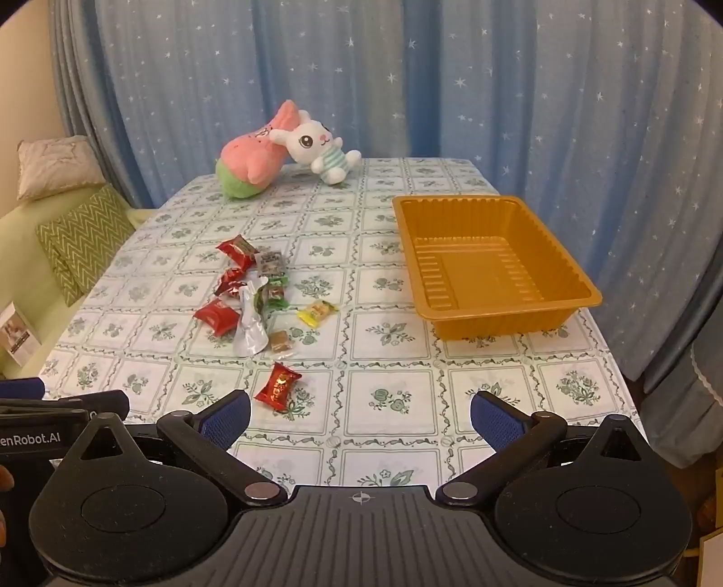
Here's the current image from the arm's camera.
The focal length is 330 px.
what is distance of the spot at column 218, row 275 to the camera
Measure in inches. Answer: ~18.9 inches
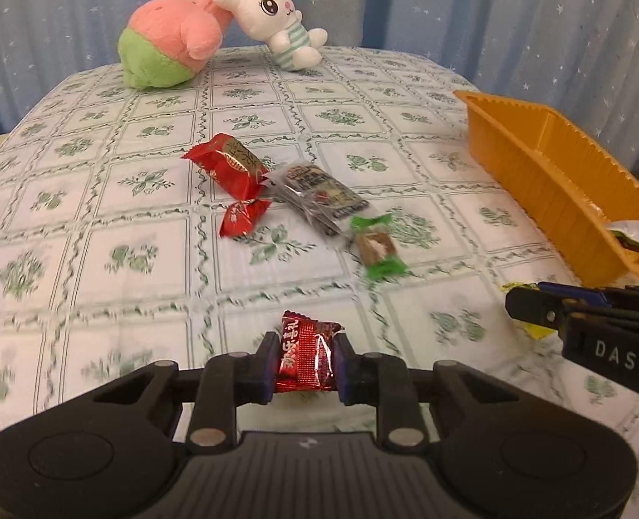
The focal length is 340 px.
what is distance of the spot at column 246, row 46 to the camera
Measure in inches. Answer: ~23.0 inches
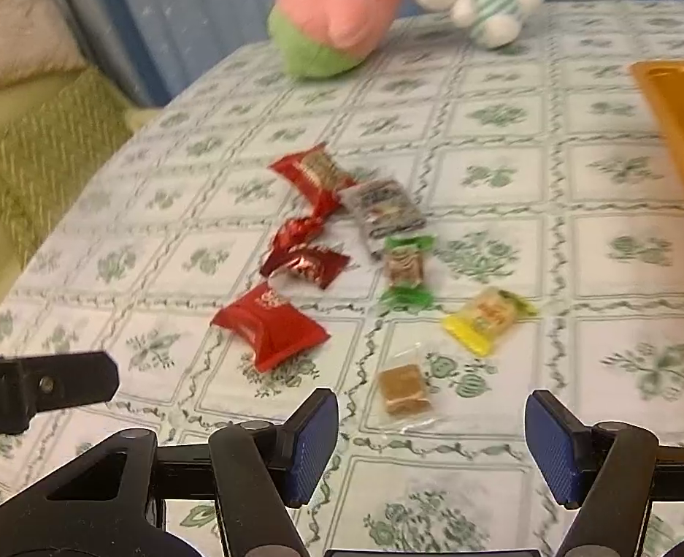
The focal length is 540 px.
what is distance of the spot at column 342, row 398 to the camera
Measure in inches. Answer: ~10.7 inches
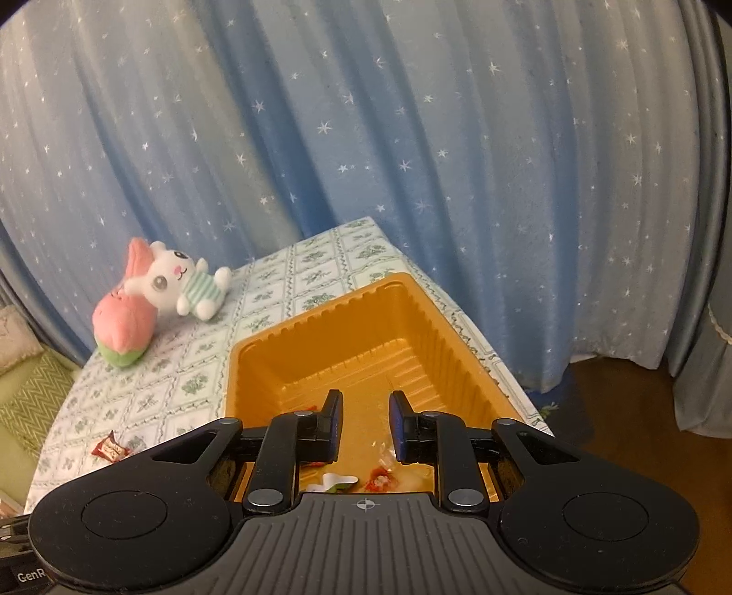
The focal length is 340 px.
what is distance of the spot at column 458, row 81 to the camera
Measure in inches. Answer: ~21.8 inches
